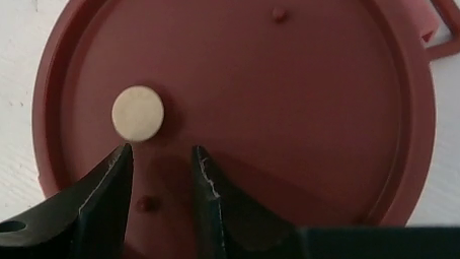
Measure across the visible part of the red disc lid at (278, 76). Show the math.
Actual size ≈ 15.0 cm
Opposite edges: (41, 184), (407, 19)
Apparent size = √((407 - 41)² + (184 - 19)²) = 401 px
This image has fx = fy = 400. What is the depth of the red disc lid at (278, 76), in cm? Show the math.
Distance = focal length × actual size / apparent size = 400 × 15.0 / 401 = 15.0 cm
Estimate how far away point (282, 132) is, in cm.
14.3
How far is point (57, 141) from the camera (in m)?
0.171
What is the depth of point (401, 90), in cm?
13.2
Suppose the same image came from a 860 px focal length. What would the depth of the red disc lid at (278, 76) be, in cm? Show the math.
Distance = focal length × actual size / apparent size = 860 × 15.0 / 401 = 32.2 cm
